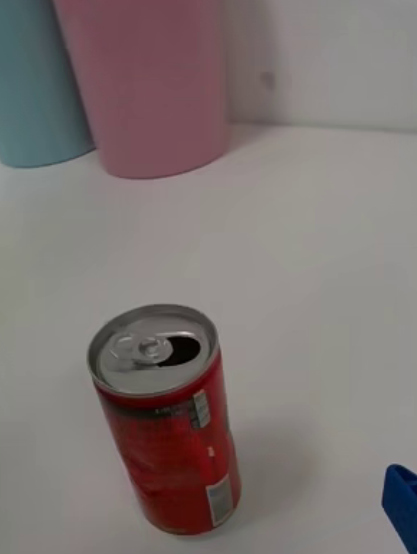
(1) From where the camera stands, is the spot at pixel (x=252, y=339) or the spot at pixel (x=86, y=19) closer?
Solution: the spot at pixel (x=252, y=339)
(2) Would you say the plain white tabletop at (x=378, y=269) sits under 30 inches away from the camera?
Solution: yes
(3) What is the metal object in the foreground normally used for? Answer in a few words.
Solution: Holding a drink
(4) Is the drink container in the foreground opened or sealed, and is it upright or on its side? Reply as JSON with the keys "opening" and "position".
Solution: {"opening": "opened", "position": "upright"}
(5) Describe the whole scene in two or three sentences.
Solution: A red drink can with a silver top stands on a plain white surface. Behind it are a pink container and a light blue one, near a pale wall. Part of a dark blue object shows at the lower right edge.
